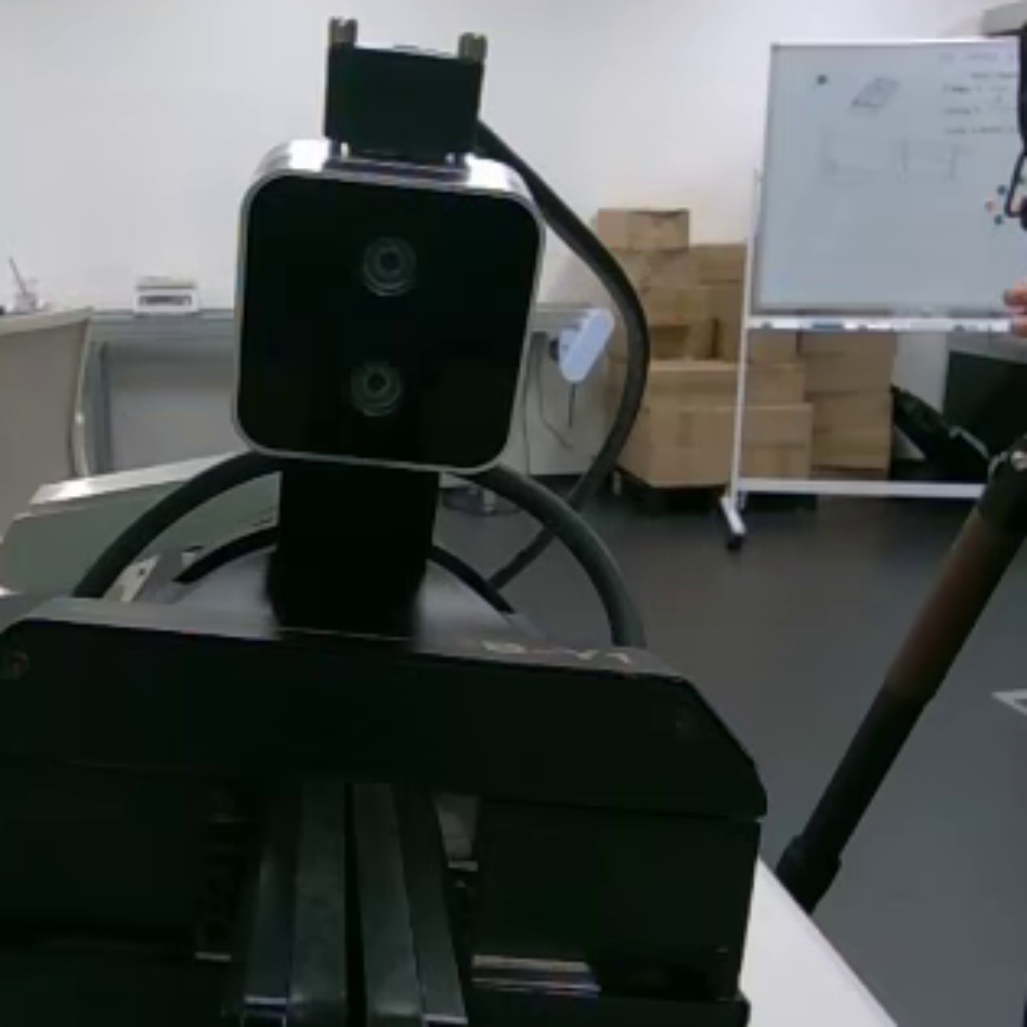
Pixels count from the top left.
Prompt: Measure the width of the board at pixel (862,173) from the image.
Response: about 82 centimeters

